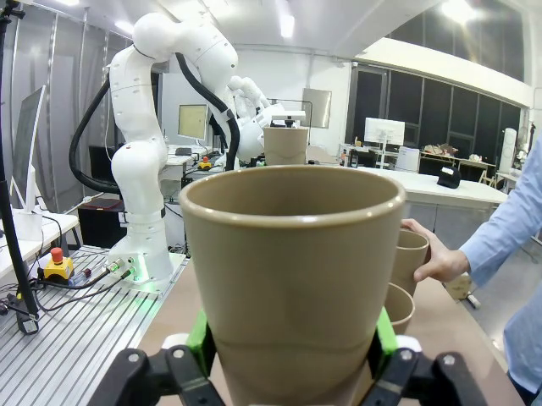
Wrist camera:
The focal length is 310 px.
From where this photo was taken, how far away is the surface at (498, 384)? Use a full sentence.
The camera is separated from the surface at (498, 384) by 32.4 centimetres.
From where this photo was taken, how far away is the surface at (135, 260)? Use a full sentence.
The camera is separated from the surface at (135, 260) by 78.0 centimetres.
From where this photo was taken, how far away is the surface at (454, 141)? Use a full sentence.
The camera is separated from the surface at (454, 141) by 593.8 centimetres.
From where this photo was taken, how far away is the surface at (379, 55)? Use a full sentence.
The camera is separated from the surface at (379, 55) by 515.2 centimetres.
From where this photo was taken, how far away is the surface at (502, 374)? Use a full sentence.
The camera is separated from the surface at (502, 374) by 34.1 centimetres.
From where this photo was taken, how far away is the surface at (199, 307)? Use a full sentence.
The camera is separated from the surface at (199, 307) by 52.7 centimetres.
